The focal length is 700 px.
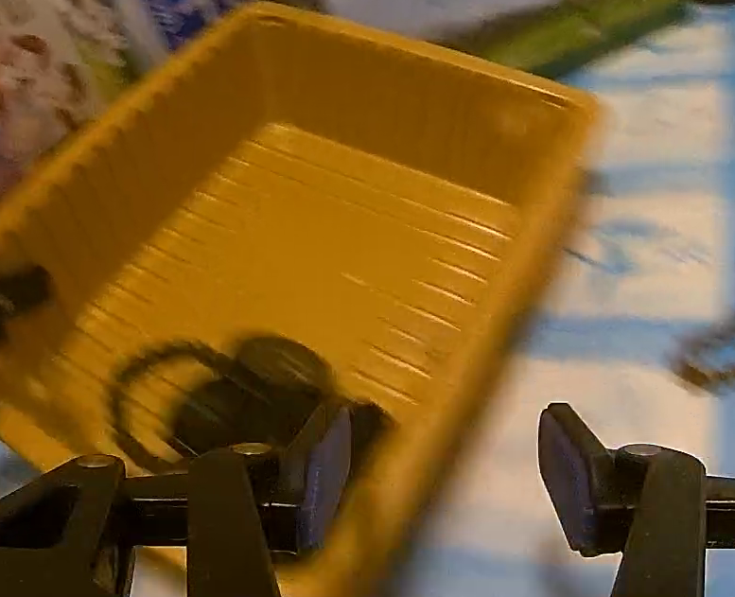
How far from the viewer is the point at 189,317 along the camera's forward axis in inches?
12.73

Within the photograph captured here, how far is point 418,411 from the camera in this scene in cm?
22.5

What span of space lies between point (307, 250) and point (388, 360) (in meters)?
0.075

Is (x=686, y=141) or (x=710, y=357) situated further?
(x=686, y=141)

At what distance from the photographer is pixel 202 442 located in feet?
0.783

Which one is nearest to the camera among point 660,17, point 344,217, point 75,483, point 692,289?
point 75,483

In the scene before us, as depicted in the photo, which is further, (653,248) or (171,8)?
(171,8)

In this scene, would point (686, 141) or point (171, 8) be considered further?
point (171, 8)

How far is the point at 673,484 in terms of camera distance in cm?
8.2

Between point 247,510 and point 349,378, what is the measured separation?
0.221 metres

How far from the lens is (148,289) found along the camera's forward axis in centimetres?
33.2

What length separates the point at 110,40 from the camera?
0.369 m

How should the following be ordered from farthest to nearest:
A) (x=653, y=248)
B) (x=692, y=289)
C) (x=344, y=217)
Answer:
(x=344, y=217) → (x=653, y=248) → (x=692, y=289)

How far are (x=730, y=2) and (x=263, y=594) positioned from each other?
1.800 ft

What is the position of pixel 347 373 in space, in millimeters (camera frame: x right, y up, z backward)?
(-9, -32, -304)

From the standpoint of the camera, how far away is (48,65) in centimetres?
34.0

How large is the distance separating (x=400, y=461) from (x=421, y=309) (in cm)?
12.1

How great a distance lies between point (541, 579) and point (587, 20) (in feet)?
1.206

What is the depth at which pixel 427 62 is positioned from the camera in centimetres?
34.3

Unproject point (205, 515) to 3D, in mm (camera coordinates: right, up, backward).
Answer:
(-20, -26, -80)

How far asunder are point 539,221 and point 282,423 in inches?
4.95

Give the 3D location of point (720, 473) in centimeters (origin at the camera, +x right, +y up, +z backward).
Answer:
(11.7, -6.1, -21.2)

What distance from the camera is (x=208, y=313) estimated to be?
1.063 ft
